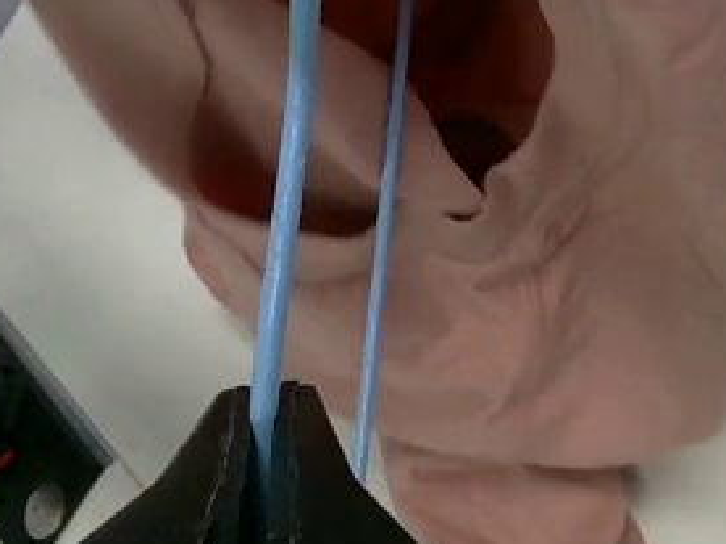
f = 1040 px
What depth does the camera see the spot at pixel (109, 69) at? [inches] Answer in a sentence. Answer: From where the picture was taken, the spot at pixel (109, 69) is about 7.9 in away.
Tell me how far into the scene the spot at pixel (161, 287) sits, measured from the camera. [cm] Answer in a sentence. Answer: In this image, the depth of the spot at pixel (161, 287) is roughly 55.3 cm.
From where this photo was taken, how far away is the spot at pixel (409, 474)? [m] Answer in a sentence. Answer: In this image, the depth of the spot at pixel (409, 474) is roughly 0.381 m.
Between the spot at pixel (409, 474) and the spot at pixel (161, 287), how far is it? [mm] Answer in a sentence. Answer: The real-world distance between the spot at pixel (161, 287) and the spot at pixel (409, 474) is approximately 222 mm.
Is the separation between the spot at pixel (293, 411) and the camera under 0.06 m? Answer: nope
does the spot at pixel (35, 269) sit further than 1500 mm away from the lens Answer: nope
